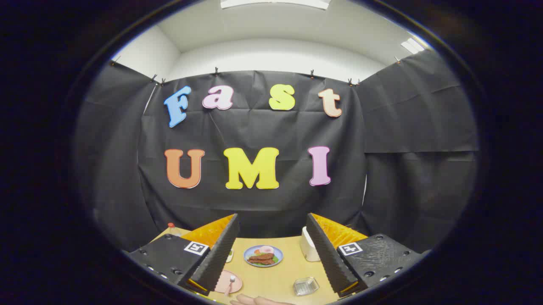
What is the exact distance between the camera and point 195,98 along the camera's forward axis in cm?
86.1

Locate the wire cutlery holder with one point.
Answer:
[306, 286]

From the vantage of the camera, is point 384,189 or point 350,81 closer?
point 384,189

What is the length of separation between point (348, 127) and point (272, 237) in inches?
44.57

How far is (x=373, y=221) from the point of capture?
2.294ft

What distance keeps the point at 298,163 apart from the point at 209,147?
615mm

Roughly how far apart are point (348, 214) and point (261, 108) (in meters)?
1.151

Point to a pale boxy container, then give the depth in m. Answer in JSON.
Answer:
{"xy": [309, 245], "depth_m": 0.496}

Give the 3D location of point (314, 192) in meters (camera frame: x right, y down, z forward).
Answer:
(0.270, 0.297, 0.898)

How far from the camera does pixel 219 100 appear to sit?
2.914 feet

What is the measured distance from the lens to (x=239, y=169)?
2.831 ft

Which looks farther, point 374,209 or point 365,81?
point 365,81

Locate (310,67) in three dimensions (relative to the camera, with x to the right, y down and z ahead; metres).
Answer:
(0.345, -0.993, 1.026)

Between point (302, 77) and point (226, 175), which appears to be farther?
point (302, 77)

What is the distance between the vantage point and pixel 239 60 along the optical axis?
96.0 cm

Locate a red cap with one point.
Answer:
[171,225]

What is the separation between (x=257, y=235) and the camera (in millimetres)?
813

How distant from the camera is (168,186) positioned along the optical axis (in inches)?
29.79

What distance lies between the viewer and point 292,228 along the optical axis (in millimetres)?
854

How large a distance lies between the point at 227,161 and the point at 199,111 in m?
0.491

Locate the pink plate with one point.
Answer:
[237,281]
